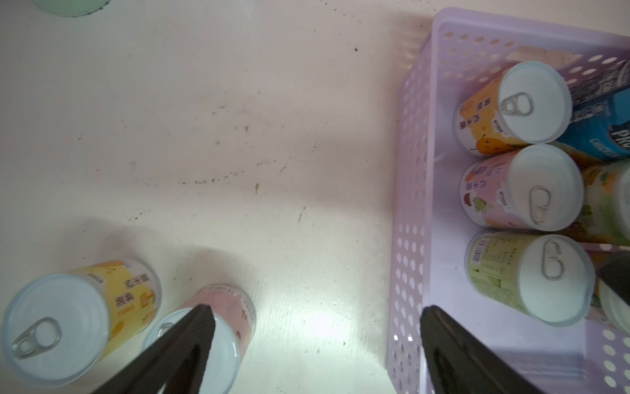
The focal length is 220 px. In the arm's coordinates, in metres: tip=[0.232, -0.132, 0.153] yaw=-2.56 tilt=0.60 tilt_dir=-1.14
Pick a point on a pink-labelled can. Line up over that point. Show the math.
Pink-labelled can: at (521, 189)
Spot straight below the gripper: (302, 260)
Offset right in the picture ≈ 0.198 m
Offset up in the picture ≈ 0.067 m
Picture right, in the arm's axes = (cos(yaw), sin(yaw)) = (cos(-2.56), sin(-2.56)) = (-0.836, -0.549)
Picture up, in the arm's axes = (-sin(yaw), cos(yaw)) = (0.549, -0.836)
Move = offset right * picture right + offset up * picture up = 0.198 * (-0.836, -0.549) + 0.067 * (0.549, -0.836) = (-0.129, -0.165) m
Goal = tip + move = (0.232, -0.132) + (-0.129, -0.165) = (0.103, -0.297) m
Length of the move = sqrt((-0.129)^2 + (-0.165)^2) = 0.209 m
Lined up before moving (within 0.02 m)? 0.209 >= 0.02, so no
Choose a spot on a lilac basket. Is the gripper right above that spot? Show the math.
Lilac basket: at (574, 360)
Spot straight below the gripper: (302, 260)
Offset right in the picture ≈ 0.314 m
Offset up in the picture ≈ -0.109 m
Picture right, in the arm's axes = (cos(yaw), sin(yaw)) = (cos(-2.56), sin(-2.56)) = (-0.836, -0.549)
Picture up, in the arm's axes = (-sin(yaw), cos(yaw)) = (0.549, -0.836)
Move = offset right * picture right + offset up * picture up = 0.314 * (-0.836, -0.549) + (-0.109) * (0.549, -0.836) = (-0.322, -0.081) m
Goal = tip + move = (0.232, -0.132) + (-0.322, -0.081) = (-0.090, -0.213) m
Length of the move = sqrt((-0.322)^2 + (-0.081)^2) = 0.332 m
Lined up (within 0.02 m)? 0.332 >= 0.02, so no
